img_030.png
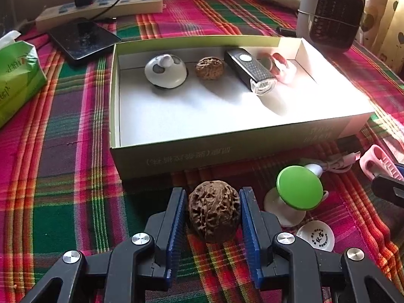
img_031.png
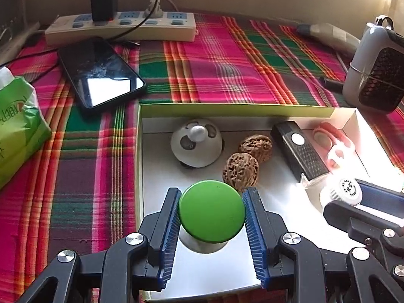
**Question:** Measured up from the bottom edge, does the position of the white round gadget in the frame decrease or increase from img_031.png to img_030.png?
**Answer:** increase

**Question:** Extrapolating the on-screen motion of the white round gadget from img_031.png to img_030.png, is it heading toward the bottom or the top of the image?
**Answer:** the top

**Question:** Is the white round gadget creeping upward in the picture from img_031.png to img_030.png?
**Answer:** yes

